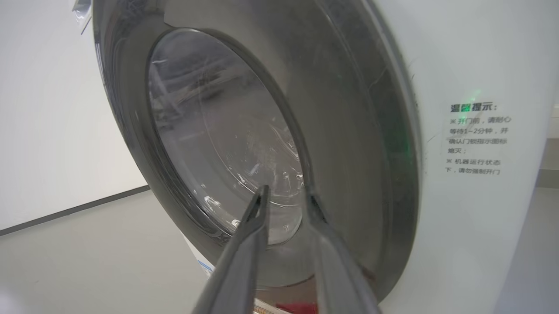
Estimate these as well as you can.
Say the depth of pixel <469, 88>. 12.0 cm
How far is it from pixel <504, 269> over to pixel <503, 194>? 6.9 cm
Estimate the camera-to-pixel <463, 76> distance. 11.9 cm
